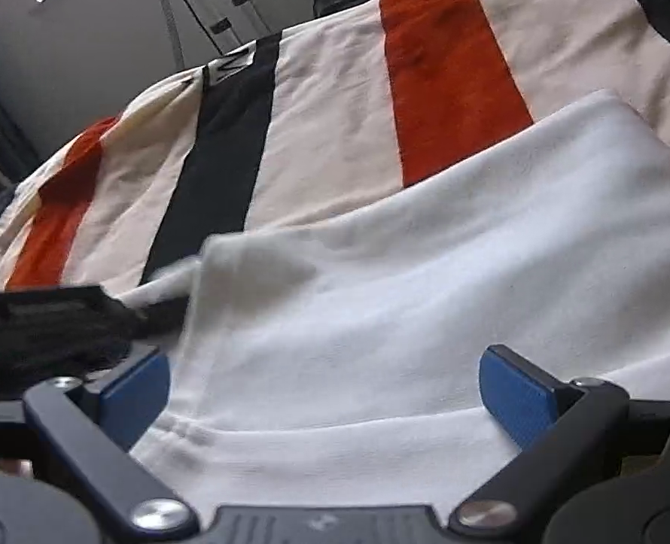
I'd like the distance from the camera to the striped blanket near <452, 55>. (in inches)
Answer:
16.0 inches
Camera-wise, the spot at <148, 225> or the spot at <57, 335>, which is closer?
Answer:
the spot at <57, 335>
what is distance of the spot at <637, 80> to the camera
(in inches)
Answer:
11.9 inches
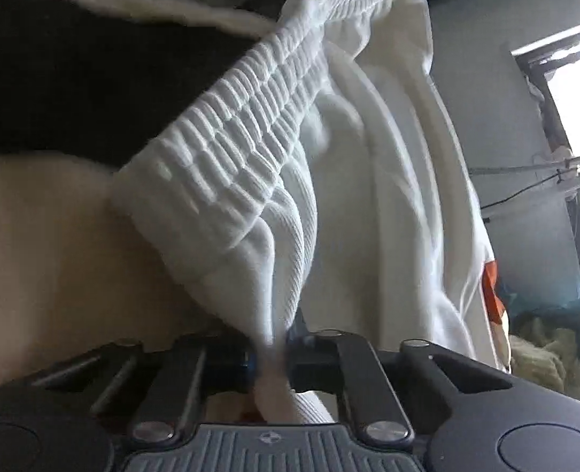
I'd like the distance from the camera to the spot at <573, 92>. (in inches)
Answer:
52.6 inches
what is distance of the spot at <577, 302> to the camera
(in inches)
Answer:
49.4 inches
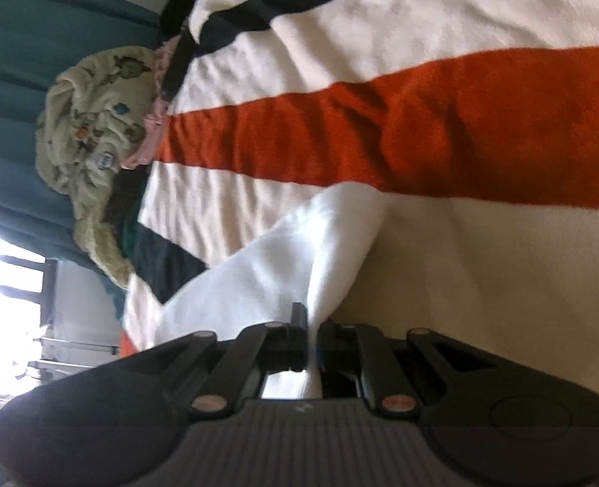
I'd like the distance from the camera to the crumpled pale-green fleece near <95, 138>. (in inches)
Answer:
41.5 inches
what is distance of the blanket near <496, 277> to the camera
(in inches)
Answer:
4.9 inches
